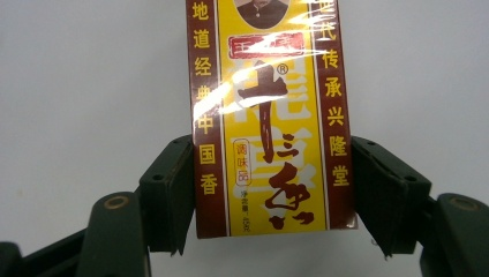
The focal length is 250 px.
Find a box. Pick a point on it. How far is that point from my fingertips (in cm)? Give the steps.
Where the fingertips would meet: pixel (266, 155), depth ≈ 11.4 cm
Box: pixel (273, 184), depth ≈ 8.1 cm
Ahead = object depth - fingertip depth = 8.1 - 11.4 = -3.3 cm
Right of the fingertips ≈ 0.0 cm
Down from the fingertips ≈ 0.7 cm
Total distance = √(ahead² + right² + down²) = √((-3.3)² + 0.0² + 0.7²) = 3.4 cm
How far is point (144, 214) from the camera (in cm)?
6.3
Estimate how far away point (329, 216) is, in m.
0.08
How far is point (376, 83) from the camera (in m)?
0.13
